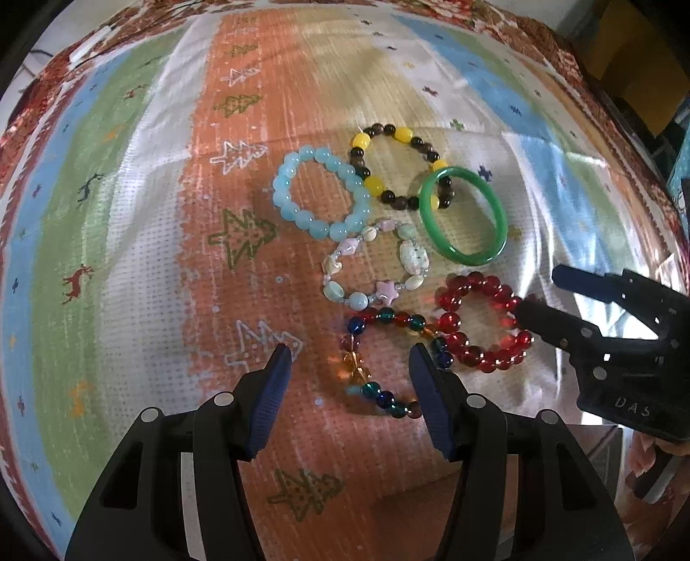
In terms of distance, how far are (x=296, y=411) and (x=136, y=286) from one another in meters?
0.12

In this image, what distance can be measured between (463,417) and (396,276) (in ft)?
0.32

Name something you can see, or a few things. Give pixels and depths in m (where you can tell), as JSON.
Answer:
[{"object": "red bead bracelet", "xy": [483, 324]}, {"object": "striped patterned cloth", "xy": [130, 242], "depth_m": 0.127}, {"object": "pastel shell-and-star bracelet", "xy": [373, 270]}, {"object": "yellow-and-dark bead bracelet", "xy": [397, 166]}, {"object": "pale blue bead bracelet", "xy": [321, 192]}, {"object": "green bangle", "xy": [464, 216]}]

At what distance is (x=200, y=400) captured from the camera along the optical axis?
0.11 m

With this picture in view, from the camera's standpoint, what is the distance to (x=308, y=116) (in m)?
0.18

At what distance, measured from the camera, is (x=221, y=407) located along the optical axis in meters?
0.07

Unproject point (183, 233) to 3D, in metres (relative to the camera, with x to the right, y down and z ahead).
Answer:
(-0.101, -0.032, 0.136)

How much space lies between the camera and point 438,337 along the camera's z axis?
0.14 m

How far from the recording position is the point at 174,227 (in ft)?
0.45

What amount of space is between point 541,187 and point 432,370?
23.4 centimetres

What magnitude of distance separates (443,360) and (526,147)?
25.1 centimetres

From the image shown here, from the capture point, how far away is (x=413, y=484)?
0.384ft

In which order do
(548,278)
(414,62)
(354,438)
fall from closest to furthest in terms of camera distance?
1. (354,438)
2. (548,278)
3. (414,62)

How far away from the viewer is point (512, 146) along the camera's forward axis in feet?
0.68

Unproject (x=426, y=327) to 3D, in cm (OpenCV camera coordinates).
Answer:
(4.3, 2.4, 14.4)

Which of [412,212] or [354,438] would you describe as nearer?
[354,438]

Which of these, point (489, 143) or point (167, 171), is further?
point (489, 143)

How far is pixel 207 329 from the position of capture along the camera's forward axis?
4.89 inches
